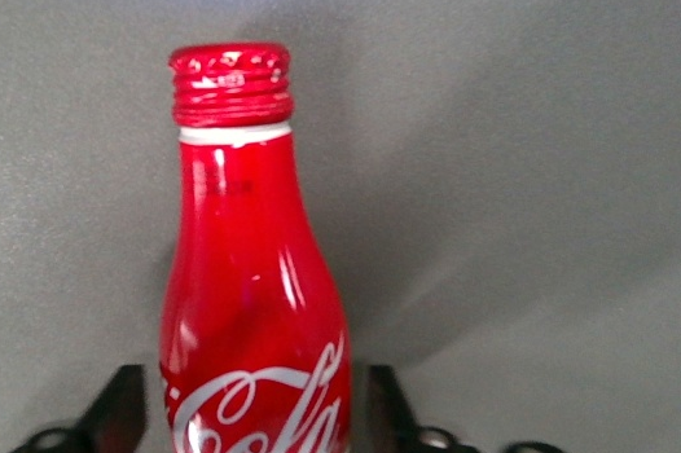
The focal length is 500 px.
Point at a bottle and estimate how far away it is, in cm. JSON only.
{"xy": [250, 289], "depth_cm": 10.6}
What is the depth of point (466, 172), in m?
0.152
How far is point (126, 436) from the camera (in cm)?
12.8
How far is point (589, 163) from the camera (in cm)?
15.2
